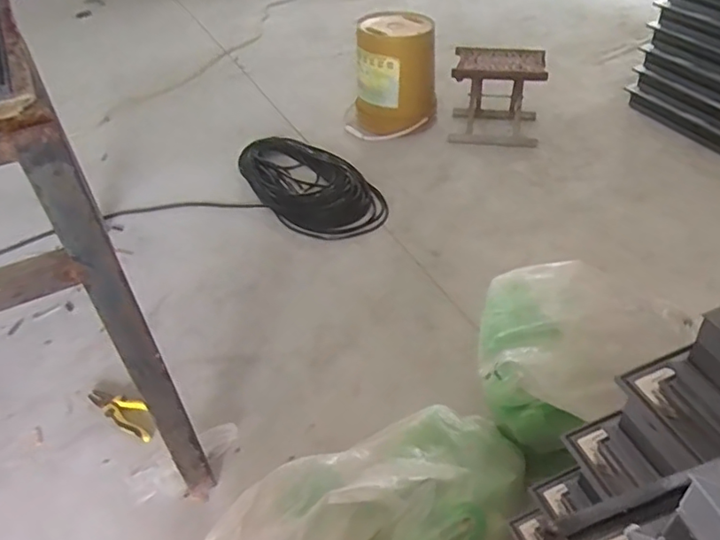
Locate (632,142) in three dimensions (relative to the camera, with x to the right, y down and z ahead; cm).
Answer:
(96.4, -45.2, 196.7)

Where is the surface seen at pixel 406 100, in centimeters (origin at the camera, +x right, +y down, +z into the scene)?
(16.2, -58.6, 199.3)

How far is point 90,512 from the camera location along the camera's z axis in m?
1.05

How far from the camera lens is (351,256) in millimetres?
1579

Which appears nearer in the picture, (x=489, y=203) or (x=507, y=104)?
(x=489, y=203)

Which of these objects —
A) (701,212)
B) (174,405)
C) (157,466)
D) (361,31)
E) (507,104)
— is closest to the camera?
(174,405)

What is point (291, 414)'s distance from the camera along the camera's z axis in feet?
4.03

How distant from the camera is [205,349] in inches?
52.97

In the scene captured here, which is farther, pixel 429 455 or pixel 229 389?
pixel 229 389

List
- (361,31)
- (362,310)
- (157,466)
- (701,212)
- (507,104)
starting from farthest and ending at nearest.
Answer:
(507,104)
(361,31)
(701,212)
(362,310)
(157,466)

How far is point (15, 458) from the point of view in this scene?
3.808ft

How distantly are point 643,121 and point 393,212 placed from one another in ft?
3.57

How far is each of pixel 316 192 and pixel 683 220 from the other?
1.08m

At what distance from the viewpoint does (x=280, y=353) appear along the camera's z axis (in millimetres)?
1344

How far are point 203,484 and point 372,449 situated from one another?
32.6 centimetres

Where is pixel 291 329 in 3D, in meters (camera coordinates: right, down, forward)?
(-0.158, 0.142, 1.389)

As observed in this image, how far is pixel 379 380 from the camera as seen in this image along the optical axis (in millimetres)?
1266

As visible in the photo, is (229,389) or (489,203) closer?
(229,389)

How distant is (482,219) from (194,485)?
3.480ft

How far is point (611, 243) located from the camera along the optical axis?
157.5cm

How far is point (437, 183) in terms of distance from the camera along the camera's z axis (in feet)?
6.08

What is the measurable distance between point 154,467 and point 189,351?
0.29m

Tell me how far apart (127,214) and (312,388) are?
810 mm
